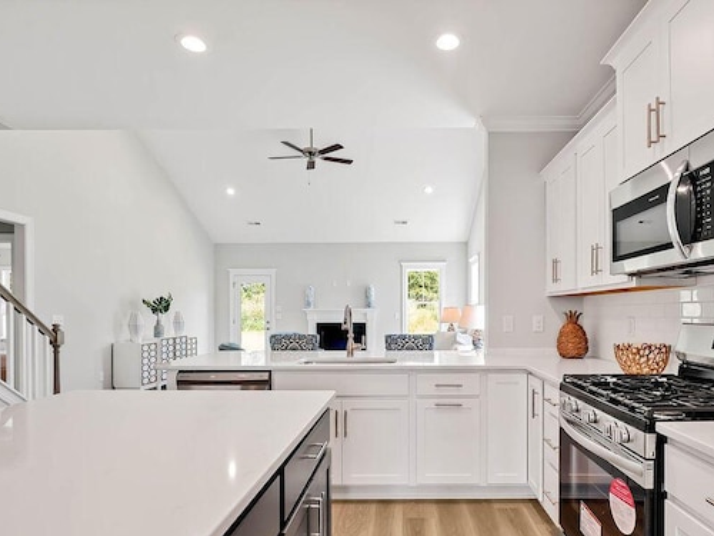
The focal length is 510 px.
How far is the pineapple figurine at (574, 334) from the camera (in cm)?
330.1
